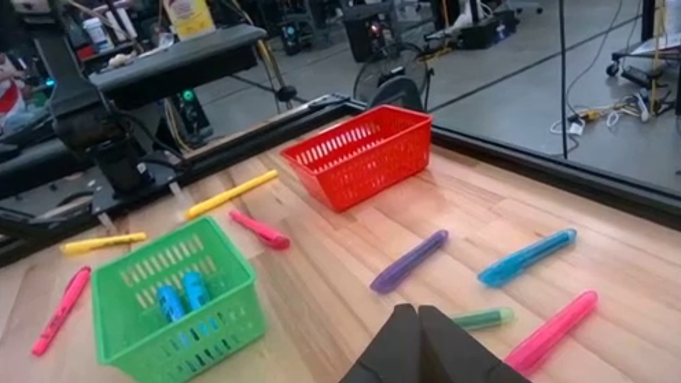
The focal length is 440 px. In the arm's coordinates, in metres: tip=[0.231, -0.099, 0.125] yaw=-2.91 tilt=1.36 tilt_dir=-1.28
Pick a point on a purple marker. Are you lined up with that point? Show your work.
Purple marker: at (391, 276)
Spot straight below the gripper: below the picture
Error right in the picture ≈ -0.031 m
Error up in the picture ≈ 0.207 m
Picture right, in the arm's axes = (cos(yaw), sin(yaw)) = (cos(-2.91), sin(-2.91)) = (-0.973, -0.230)
Picture up, in the arm's axes = (-sin(yaw), cos(yaw)) = (0.230, -0.973)
Move = error right × picture right + error up × picture up = -0.031 × (-0.973, -0.230) + 0.207 × (0.230, -0.973) = (0.078, -0.194) m
Target = tip + move = (0.231, -0.099) + (0.078, -0.194) = (0.309, -0.293) m
Length of the move = √(0.078² + (-0.194)²) = 0.209 m
Lined up (within 0.02 m)? 0.209 ≥ 0.02, so no
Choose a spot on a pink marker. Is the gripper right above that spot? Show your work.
Pink marker: at (525, 357)
Spot straight below the gripper: below the picture
Error right in the picture ≈ 0.046 m
Error up in the picture ≈ 0.103 m
Picture right, in the arm's axes = (cos(yaw), sin(yaw)) = (cos(-2.91), sin(-2.91)) = (-0.973, -0.230)
Picture up, in the arm's axes = (-sin(yaw), cos(yaw)) = (0.230, -0.973)
Move = error right × picture right + error up × picture up = 0.046 × (-0.973, -0.230) + 0.103 × (0.230, -0.973) = (-0.021, -0.111) m
Target = tip + move = (0.231, -0.099) + (-0.021, -0.111) = (0.210, -0.210) m
Length of the move = √((-0.021)² + (-0.111)²) = 0.113 m
Lined up (within 0.02 m)? 0.113 ≥ 0.02, so no
